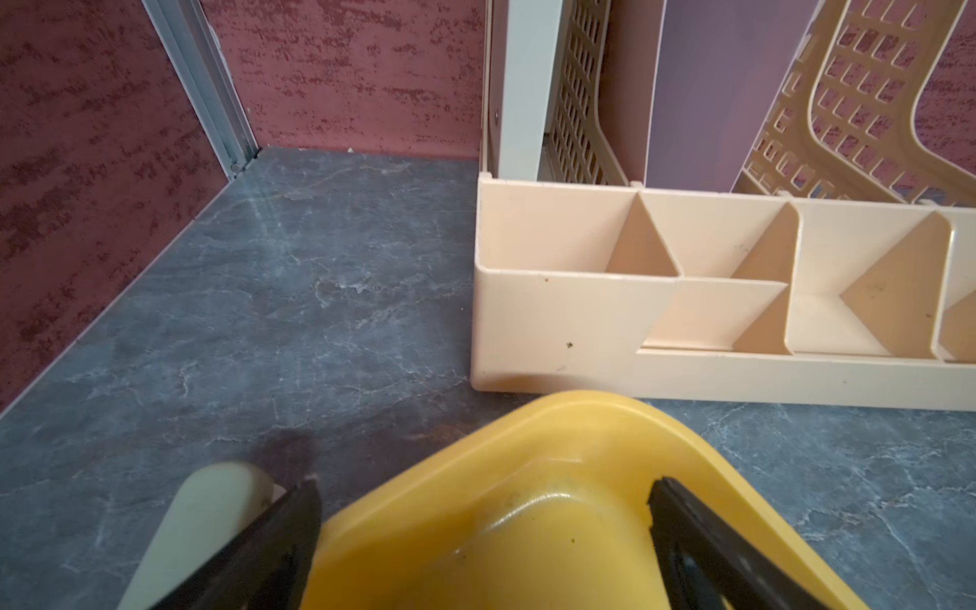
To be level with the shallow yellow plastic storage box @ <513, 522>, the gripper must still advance 4 cm.
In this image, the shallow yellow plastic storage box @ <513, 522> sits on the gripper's right.
